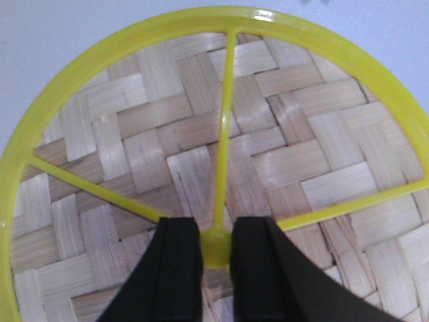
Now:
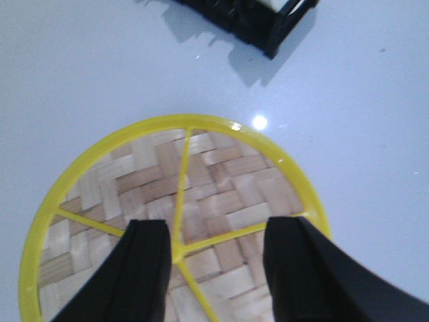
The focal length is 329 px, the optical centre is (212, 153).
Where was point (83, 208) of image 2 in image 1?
[69, 158]
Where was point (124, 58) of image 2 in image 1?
out of view
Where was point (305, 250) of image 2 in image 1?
on the gripper
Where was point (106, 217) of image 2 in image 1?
[105, 176]
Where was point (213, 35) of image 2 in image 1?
out of view
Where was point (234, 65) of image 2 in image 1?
out of view
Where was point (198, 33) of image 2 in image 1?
out of view
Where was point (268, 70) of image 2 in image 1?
out of view
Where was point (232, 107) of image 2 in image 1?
hidden
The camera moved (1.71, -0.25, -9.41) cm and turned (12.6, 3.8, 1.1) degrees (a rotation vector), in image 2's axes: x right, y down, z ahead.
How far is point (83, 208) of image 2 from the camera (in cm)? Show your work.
In image 1: (69, 158)
Lens distortion: small
With the camera's turn undone = (69, 158) rotated by (-12.6, -3.8, -1.1) degrees = (38, 236)
Shift in x = 38 - 83 = -45 px
Pixels from centre = 38 - 212 = -174 px
Depth = (focal length × move right - pixels from centre × move ahead) / shift = (329 × 1.71 - (-174) × (-9.41)) / (-45) = (562.59 - 1637.34) / (-45) = -1074.75 / (-45) = 23.9 cm
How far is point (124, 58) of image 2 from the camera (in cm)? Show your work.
In image 1: out of view, so can't triangulate
Depth by eye ≈ 46.3 cm
